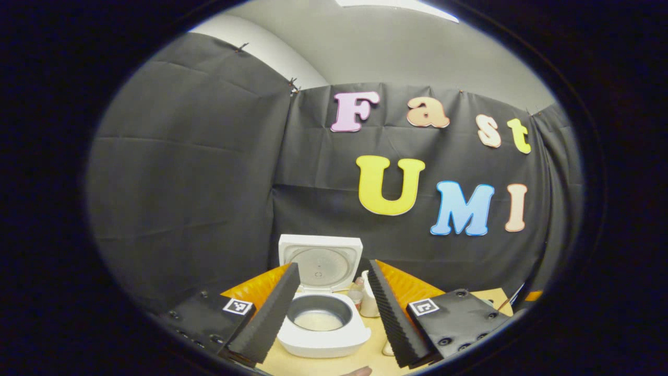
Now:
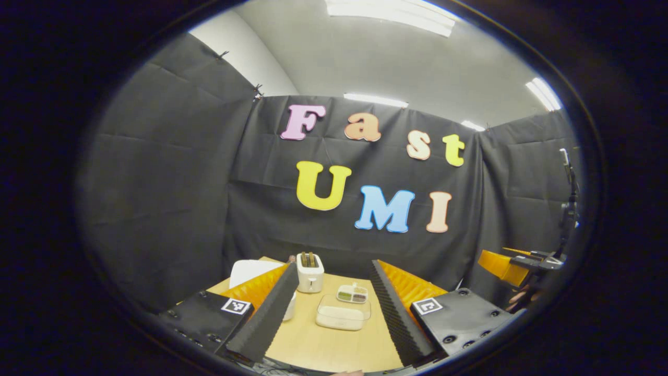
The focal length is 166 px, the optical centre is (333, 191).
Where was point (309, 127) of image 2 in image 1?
[363, 116]
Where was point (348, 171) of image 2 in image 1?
[421, 164]
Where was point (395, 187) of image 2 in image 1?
[474, 181]
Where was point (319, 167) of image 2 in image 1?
[385, 161]
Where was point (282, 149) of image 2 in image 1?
[334, 144]
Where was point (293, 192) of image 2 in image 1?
[354, 196]
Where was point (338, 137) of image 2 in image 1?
[401, 125]
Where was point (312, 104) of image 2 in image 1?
[361, 90]
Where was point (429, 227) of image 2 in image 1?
[507, 227]
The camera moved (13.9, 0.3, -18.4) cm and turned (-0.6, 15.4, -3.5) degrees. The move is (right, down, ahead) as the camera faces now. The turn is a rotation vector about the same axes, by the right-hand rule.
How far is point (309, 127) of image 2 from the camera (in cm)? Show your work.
Same point in image 1: (363, 116)
Lens distortion: too large to triangulate
Depth ≈ 108.0 cm
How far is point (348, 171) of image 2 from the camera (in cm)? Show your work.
Same point in image 1: (421, 164)
Lens distortion: too large to triangulate
Depth ≈ 100.9 cm
